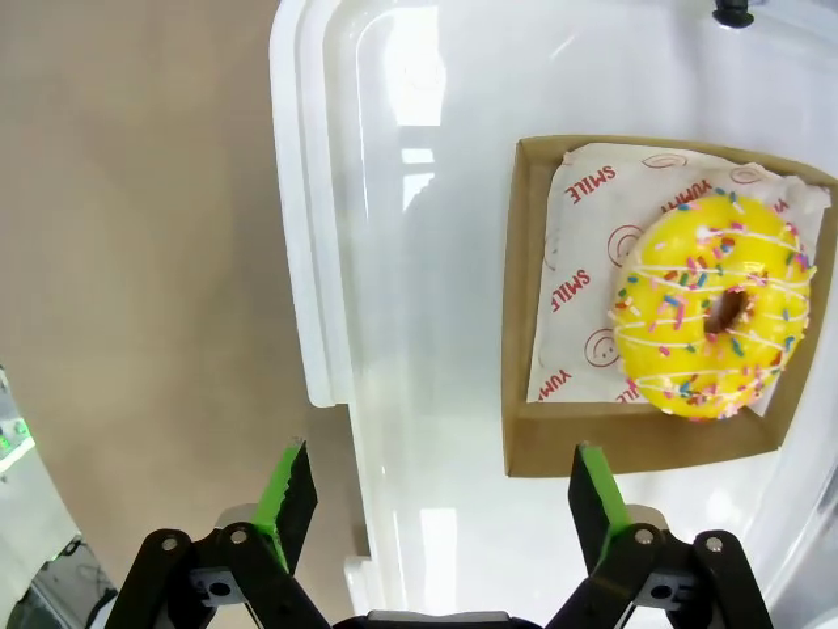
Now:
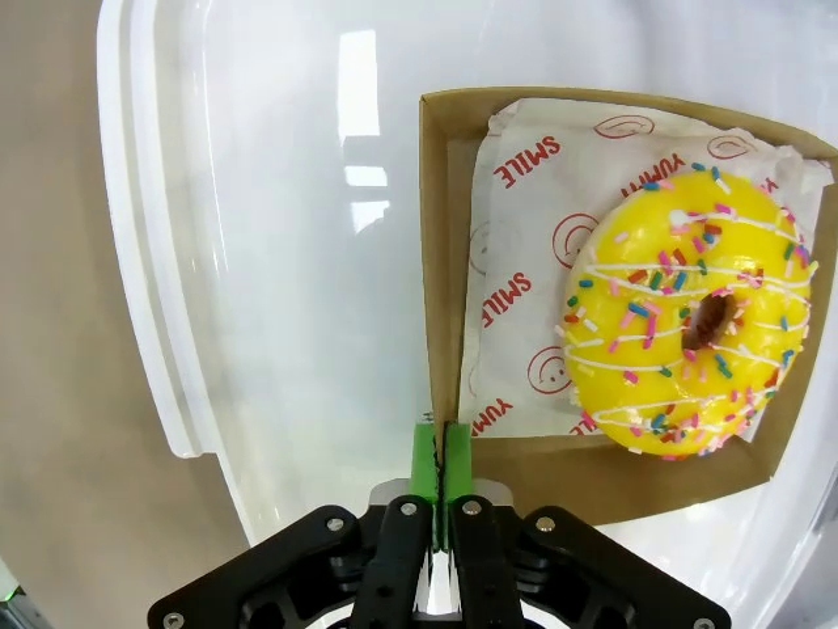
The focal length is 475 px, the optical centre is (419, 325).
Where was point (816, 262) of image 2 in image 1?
[815, 267]
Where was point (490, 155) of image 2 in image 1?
[563, 178]
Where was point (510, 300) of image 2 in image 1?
[573, 291]
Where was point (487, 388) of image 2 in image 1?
[553, 360]
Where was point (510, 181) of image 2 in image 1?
[576, 198]
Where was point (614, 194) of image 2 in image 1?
[656, 210]
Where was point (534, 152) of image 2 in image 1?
[596, 177]
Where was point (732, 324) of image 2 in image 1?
[745, 314]
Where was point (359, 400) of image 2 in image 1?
[452, 366]
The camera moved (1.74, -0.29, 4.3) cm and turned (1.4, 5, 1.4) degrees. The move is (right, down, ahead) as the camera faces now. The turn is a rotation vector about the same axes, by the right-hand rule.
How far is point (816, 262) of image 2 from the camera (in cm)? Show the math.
Match in image 1: (815, 267)
Lens distortion: too large to triangulate
Depth by eye ≈ 11.9 cm
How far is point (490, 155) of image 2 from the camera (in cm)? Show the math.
Match in image 1: (563, 178)
Lens distortion: too large to triangulate
Depth by eye ≈ 13.1 cm
